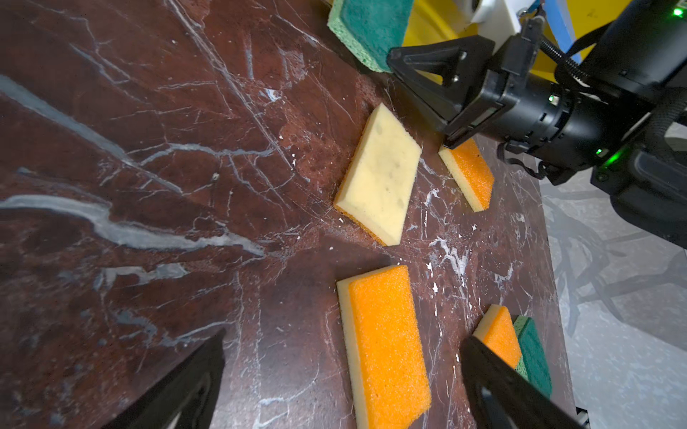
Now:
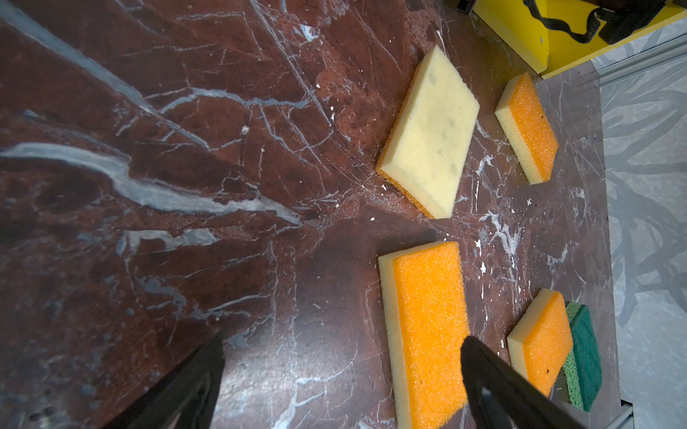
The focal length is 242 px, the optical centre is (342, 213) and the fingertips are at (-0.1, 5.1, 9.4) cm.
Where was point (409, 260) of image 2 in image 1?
[363, 283]
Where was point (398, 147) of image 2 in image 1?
[350, 187]
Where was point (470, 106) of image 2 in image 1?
[412, 150]
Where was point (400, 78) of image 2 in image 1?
[353, 128]
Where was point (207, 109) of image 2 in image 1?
[182, 160]
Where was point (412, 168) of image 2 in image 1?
[363, 204]
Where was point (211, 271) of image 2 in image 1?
[180, 301]
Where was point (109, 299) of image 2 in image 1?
[84, 331]
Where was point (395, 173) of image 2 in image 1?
[349, 208]
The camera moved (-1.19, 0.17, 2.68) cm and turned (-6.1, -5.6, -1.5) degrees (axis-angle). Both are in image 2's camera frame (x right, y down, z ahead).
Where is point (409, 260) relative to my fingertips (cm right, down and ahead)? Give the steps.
Match in image 1: (363, 283)
Lens distortion: small
Without the rotation = (363, 283) rotated by (6.1, 5.6, 1.5) degrees = (385, 257)
Parallax in x = 385 - 409 = -24 px
Pixels from centre = 385 - 342 = 43 px
Depth = (focal length * move right - pixels from centre * move ahead) / parallax = (242 * (-1.19) - 43 * 2.68) / (-24) = (-287.98 - 115.24) / (-24) = -403.22 / (-24) = 16.8 cm
Right of the camera: about 4.7 cm
Down from the camera: about 3.0 cm
Offset = (right, down, depth) - fingertips = (4.7, 3.0, 16.8) - (-0.1, 5.1, 9.4) = (4.8, -2.1, 7.4) cm
Between the fingers? no
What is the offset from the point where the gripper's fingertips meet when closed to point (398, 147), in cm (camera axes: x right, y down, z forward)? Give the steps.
Match in image 1: (350, 187)
Lens distortion: small
Without the rotation = (350, 187) rotated by (6.1, 5.6, 1.5) degrees = (375, 161)
Parallax in x = 375 - 398 = -23 px
Pixels from centre = 375 - 342 = 33 px
Depth = (focal length * move right - pixels from centre * move ahead) / parallax = (242 * (-1.19) - 33 * 2.68) / (-23) = (-287.98 - 88.44) / (-23) = -376.42 / (-23) = 16.4 cm
Right of the camera: about 3.8 cm
Down from the camera: about -4.2 cm
Offset = (right, down, depth) - fingertips = (3.8, -4.2, 16.4) - (-0.1, 5.1, 9.4) = (3.9, -9.3, 7.0) cm
Between the fingers? no
